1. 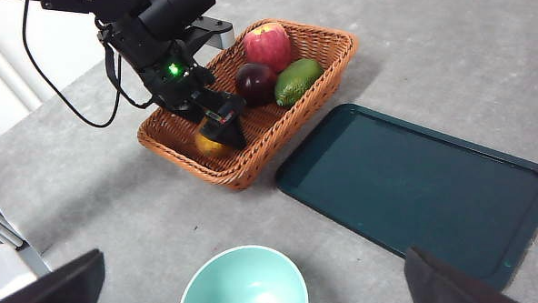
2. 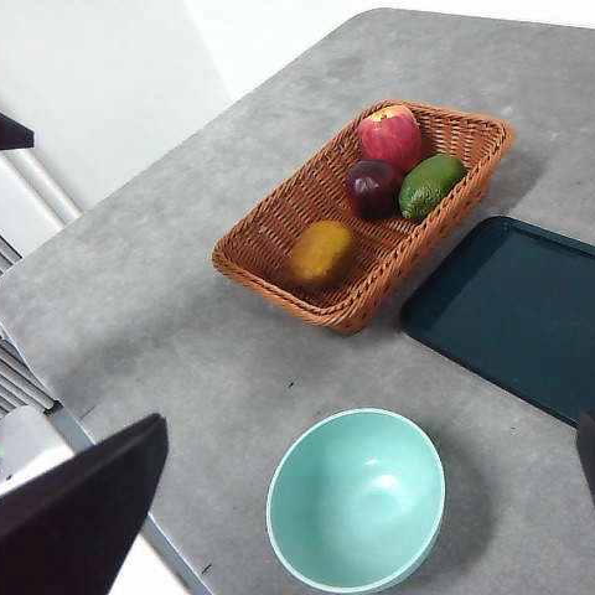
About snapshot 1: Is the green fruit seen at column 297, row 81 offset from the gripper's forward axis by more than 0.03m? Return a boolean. True
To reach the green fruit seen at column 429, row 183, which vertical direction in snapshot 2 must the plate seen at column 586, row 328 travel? Up.
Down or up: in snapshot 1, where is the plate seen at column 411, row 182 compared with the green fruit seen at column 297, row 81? Down.
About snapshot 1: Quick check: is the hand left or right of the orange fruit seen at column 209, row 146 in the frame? Right.
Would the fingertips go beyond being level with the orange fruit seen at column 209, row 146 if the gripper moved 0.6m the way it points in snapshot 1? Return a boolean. True
